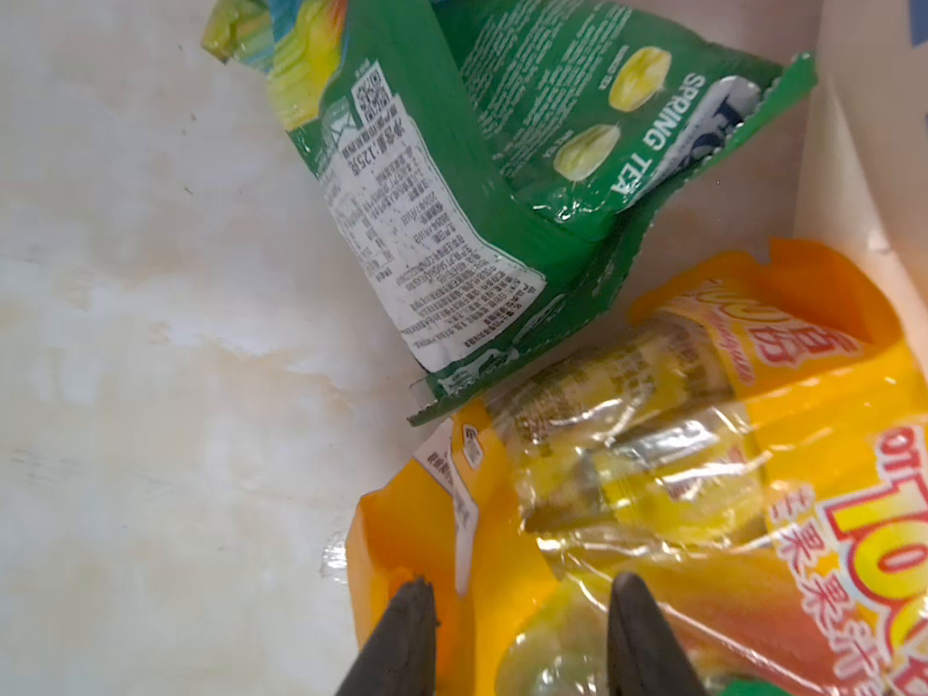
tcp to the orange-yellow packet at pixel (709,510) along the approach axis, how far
Roughly 1.0 inches.
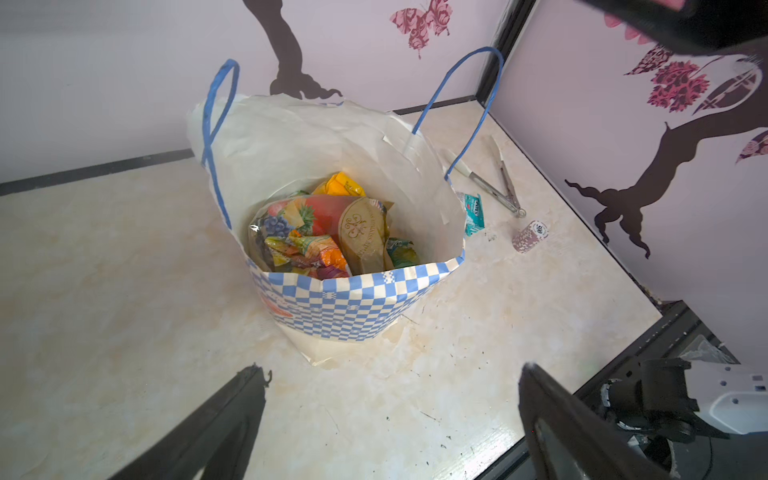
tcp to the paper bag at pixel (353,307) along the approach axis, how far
Roughly 5.4 inches.
